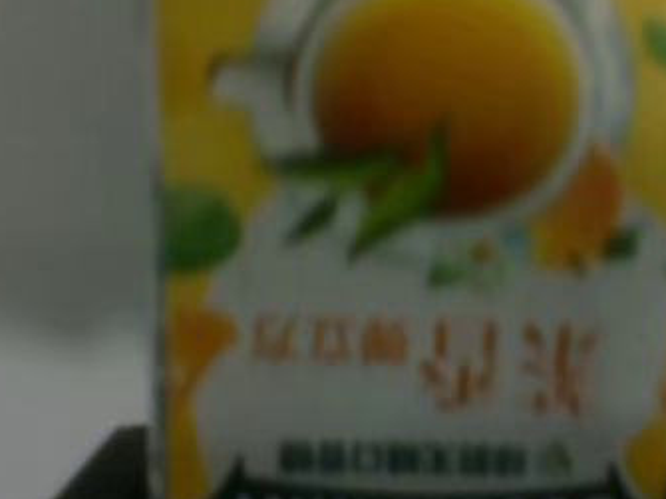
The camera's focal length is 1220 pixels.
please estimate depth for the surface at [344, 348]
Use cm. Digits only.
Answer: 9.4
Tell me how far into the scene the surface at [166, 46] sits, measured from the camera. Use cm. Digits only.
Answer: 8.6
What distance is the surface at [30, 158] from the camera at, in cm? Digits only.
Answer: 12.5
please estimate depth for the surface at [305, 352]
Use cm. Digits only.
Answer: 9.4
